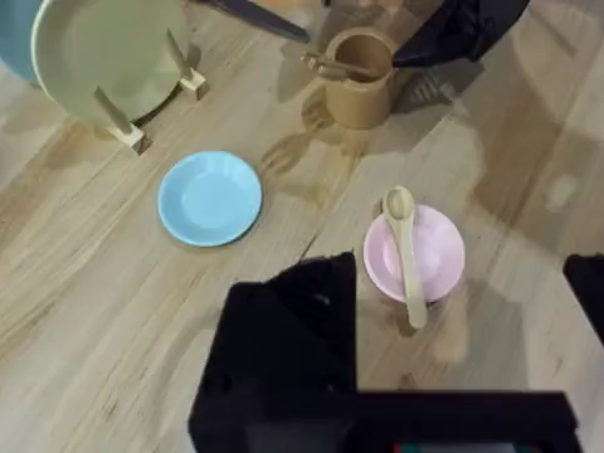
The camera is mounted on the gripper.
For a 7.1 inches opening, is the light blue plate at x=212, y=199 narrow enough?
Yes

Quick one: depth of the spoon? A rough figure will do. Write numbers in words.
Fourteen inches

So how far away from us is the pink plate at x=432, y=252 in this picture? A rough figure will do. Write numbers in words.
Fourteen inches

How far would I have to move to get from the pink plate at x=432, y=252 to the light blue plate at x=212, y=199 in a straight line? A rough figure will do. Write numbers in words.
Seven inches

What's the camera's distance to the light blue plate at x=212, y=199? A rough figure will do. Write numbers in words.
Fourteen inches

